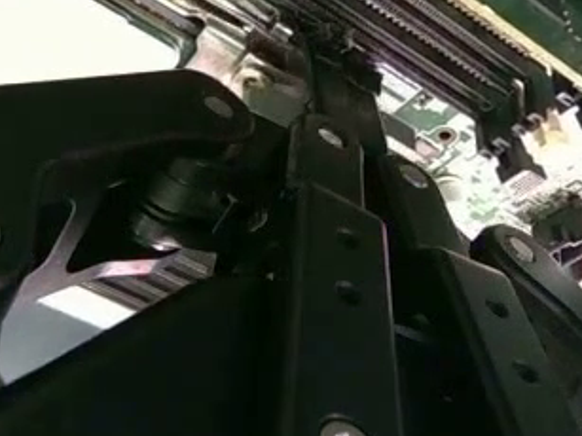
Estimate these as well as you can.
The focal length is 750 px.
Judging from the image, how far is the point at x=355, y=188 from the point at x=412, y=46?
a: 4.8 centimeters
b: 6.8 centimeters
a
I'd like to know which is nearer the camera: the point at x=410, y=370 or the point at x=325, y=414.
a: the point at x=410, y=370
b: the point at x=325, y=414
b
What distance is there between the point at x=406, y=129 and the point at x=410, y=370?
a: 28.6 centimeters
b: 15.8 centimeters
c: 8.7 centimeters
c
